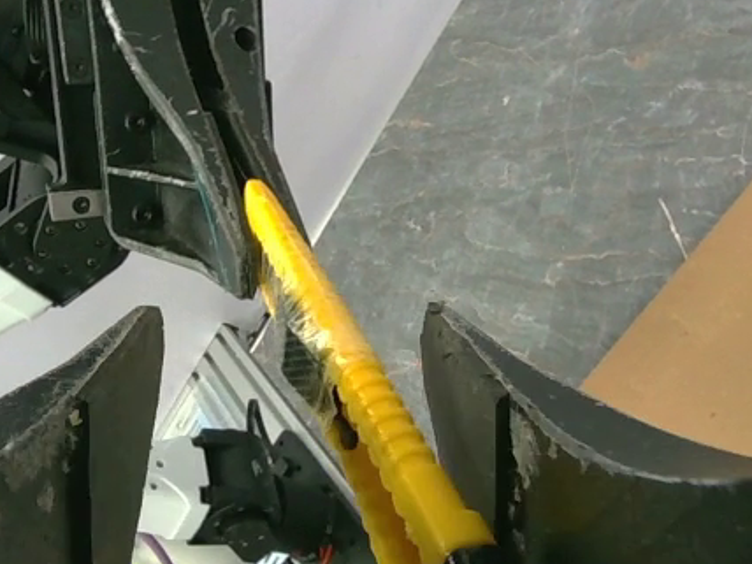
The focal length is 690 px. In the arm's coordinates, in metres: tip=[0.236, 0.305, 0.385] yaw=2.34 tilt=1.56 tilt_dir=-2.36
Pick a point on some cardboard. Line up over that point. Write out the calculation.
Cardboard: at (744, 361)
Going straight down, the gripper lands at: (290, 324)
Gap right in the image ≈ 0.017 m
Gap up in the image ≈ 0.104 m (measured parallel to the ground, though from here the point appears below the landing spot)
Image right, in the arm's axes = (cos(yaw), sin(yaw)) = (cos(2.34), sin(2.34)) = (-0.696, 0.718)
Image up, in the arm's axes = (-sin(yaw), cos(yaw)) = (-0.718, -0.696)
Move = gap right × image right + gap up × image up = 0.017 × (-0.696, 0.718) + 0.104 × (-0.718, -0.696) = (-0.087, -0.060) m
New position = tip + move = (0.236, 0.305) + (-0.087, -0.060) = (0.149, 0.245) m
Distance to move = √((-0.087)² + (-0.060)²) = 0.106 m
Already lined up (within 0.02 m)? 0.106 ≥ 0.02, so no
